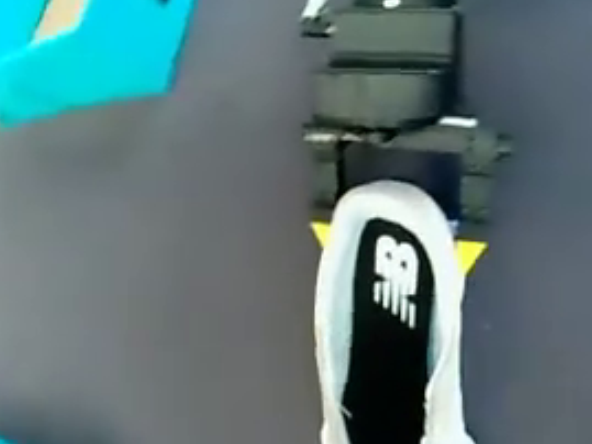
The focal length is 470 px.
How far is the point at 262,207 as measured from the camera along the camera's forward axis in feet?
1.297

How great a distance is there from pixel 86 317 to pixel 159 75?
25.2 centimetres

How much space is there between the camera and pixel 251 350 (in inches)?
14.86

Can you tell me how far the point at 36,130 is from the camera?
52.9cm

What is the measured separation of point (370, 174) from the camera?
36.9 centimetres

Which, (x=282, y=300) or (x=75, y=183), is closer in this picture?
(x=282, y=300)

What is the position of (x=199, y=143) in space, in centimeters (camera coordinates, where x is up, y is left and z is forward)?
(7.4, 9.2, 43.0)

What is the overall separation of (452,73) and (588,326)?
0.215m

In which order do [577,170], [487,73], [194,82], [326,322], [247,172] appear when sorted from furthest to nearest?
[194,82] > [247,172] > [487,73] > [577,170] > [326,322]

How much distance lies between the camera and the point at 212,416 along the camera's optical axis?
15.00 inches

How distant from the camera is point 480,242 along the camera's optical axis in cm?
28.0

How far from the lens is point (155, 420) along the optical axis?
15.79 inches

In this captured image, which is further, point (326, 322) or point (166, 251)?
point (166, 251)

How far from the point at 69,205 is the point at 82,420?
0.757 feet

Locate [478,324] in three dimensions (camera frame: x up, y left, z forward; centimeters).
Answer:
(-7.5, -13.4, 32.0)

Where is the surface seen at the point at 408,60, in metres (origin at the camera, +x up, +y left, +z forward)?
(0.087, -0.056, 0.233)

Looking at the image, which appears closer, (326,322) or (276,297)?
(326,322)

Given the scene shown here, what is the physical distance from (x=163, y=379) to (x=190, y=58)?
313 millimetres

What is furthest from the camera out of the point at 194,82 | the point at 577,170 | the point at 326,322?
the point at 194,82

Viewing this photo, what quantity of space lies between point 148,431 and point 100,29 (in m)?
0.363

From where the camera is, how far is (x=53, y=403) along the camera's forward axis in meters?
0.453

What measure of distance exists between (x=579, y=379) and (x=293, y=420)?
0.757 ft

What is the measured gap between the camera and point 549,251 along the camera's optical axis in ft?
1.019
